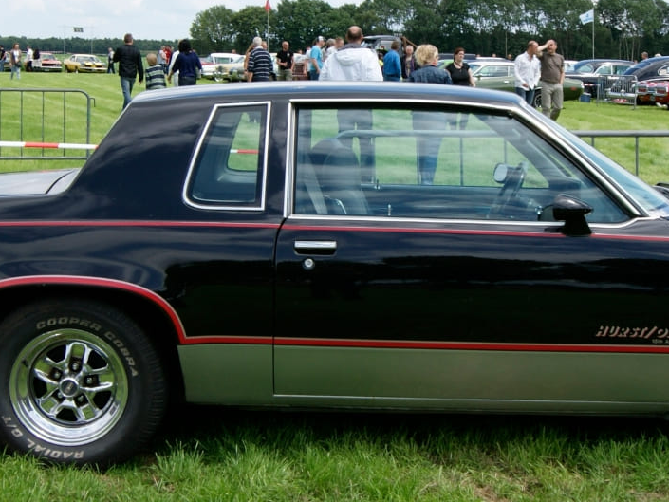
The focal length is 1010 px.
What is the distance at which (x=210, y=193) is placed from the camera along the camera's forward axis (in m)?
4.09

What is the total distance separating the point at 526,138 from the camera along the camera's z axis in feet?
13.5

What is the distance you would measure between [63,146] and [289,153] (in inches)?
205

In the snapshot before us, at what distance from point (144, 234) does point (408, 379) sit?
3.84ft

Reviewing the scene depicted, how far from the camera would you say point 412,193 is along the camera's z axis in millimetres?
4207

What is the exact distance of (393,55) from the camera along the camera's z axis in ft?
63.7

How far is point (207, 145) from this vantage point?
4.15 meters

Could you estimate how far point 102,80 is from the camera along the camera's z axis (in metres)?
50.3

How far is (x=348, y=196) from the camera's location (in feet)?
13.7

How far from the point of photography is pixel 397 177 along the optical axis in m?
4.29

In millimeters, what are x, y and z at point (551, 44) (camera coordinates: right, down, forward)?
(4029, -3838, 18419)

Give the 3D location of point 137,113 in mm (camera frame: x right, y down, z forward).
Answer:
(-820, -577, 4275)

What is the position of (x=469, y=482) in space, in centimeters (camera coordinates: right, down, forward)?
(52, 89, 391)

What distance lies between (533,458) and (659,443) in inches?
21.6

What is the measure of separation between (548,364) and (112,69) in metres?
58.0

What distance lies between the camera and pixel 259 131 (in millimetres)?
4153

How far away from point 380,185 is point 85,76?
185 ft

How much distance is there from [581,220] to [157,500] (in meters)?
1.90
